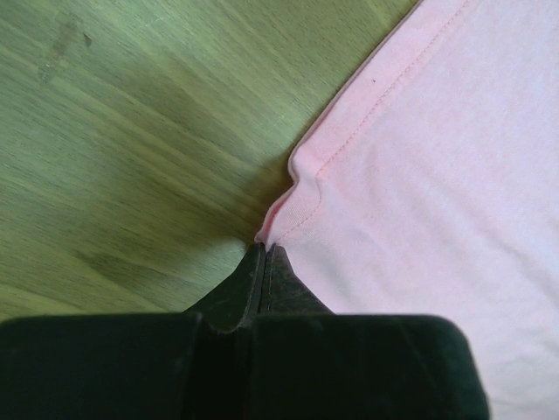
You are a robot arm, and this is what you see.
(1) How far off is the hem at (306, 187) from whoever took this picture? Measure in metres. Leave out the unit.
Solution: 0.160
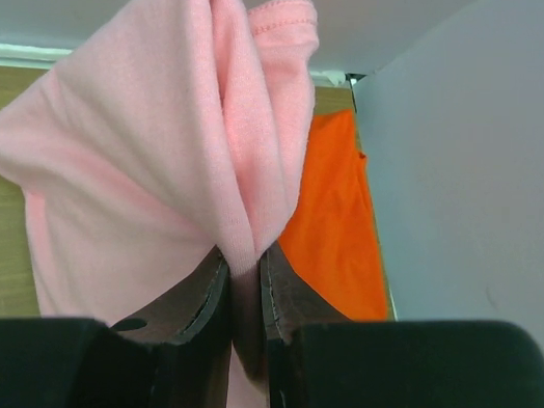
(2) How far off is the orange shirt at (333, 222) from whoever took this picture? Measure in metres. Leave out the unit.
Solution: 0.365
